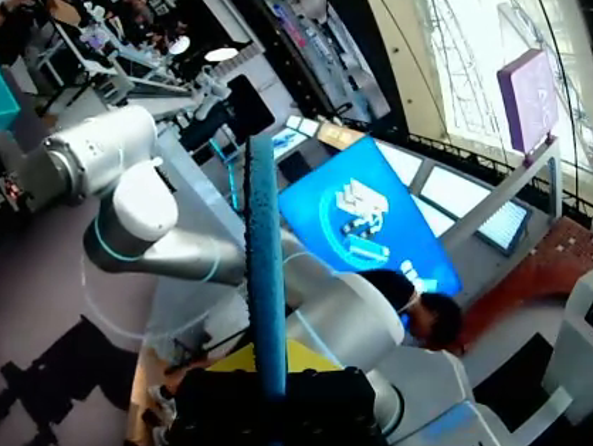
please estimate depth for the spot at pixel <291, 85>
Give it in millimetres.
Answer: 6929 mm
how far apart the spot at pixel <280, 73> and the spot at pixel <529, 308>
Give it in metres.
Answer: 6.982 m
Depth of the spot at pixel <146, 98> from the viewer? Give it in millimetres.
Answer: 3264 mm
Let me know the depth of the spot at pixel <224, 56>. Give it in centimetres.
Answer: 609.6 cm
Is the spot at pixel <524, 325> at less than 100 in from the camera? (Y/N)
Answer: Y
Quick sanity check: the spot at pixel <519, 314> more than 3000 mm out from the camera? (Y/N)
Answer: N
